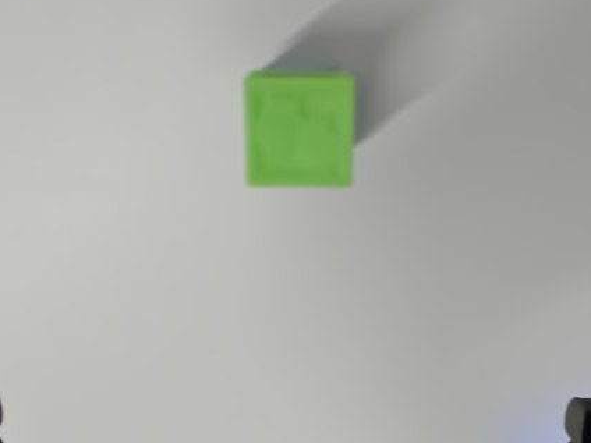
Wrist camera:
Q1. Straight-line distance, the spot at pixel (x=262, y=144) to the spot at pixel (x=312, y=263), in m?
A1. 0.149

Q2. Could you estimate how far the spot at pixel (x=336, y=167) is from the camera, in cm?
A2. 35.2

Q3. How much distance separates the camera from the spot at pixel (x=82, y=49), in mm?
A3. 440

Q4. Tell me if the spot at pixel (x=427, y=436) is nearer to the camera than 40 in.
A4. yes

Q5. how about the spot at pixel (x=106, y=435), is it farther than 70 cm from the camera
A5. no

